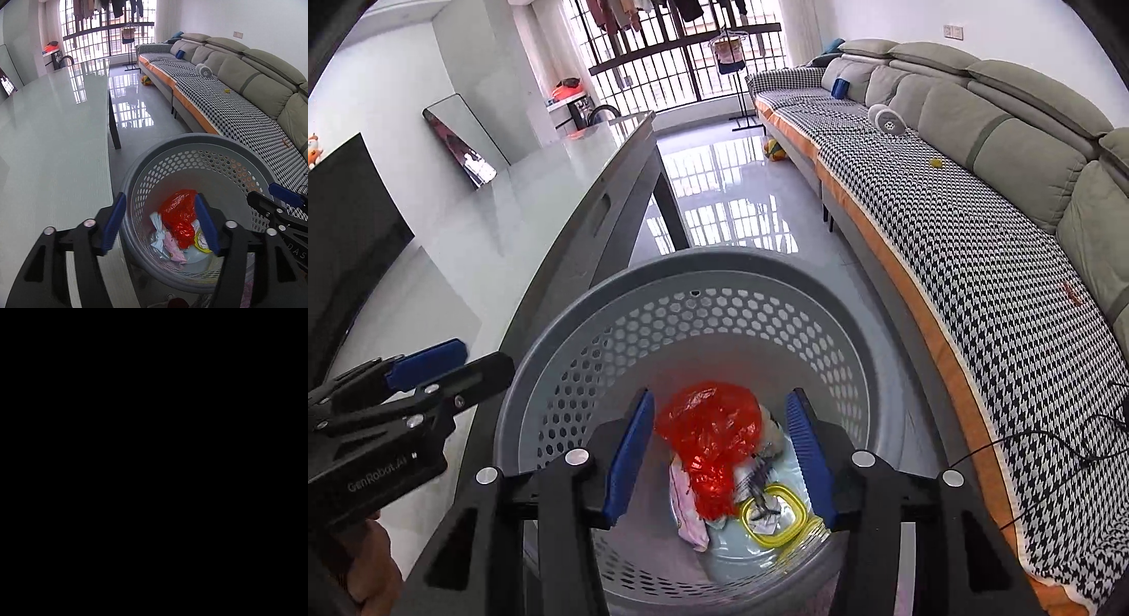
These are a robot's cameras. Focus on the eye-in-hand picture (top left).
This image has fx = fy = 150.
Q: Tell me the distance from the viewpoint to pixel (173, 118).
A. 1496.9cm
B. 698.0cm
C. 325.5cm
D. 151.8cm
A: D. 151.8cm
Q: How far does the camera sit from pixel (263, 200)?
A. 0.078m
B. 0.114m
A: B. 0.114m
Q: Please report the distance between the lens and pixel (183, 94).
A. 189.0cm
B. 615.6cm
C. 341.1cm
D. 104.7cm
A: D. 104.7cm
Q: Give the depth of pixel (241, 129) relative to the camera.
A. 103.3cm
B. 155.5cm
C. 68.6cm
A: C. 68.6cm
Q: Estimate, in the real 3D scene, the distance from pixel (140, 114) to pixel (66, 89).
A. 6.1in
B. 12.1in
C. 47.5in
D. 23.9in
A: C. 47.5in
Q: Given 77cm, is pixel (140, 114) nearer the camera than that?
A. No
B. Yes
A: A. No
